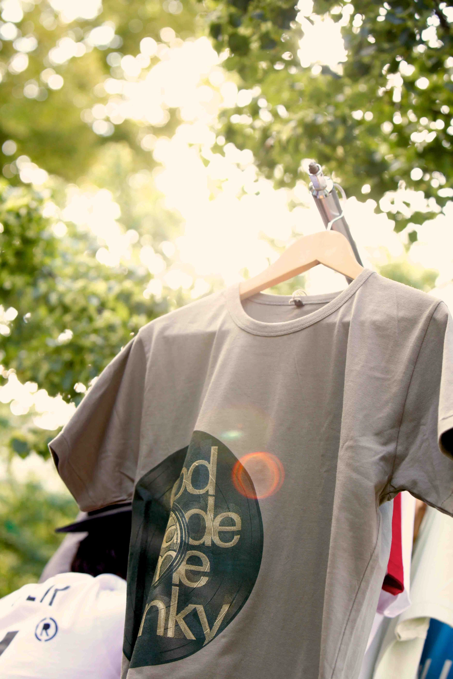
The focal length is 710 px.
Q: Nearer to camera: the surface at (357, 401), or the wooden coat hanger at (305, 261)? Answer in JSON.
A: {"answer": "surface at (357, 401)"}
Q: Depth check: which is nearer the camera, the surface at (296, 81) or the t-shirt sleeve at (104, 433)? Answer in JSON.
A: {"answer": "t-shirt sleeve at (104, 433)"}
Q: Quick one: depth of the surface at (416, 379)? (Unit: centimetres) Answer in JSON.
A: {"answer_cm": 68.5}
Q: Give me the depth of the surface at (227, 516). (Unit: centimetres) Answer in JSON.
A: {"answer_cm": 73.0}
Q: How far from the surface at (227, 516) is the wooden coat hanger at (305, 261)? (Unit: centimetres) Answer in JSON.
A: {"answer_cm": 29.5}
Q: So how far is the t-shirt sleeve at (104, 433) from the surface at (416, 379)? (Unit: centimetres) Answer in JSON.
A: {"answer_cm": 38.1}
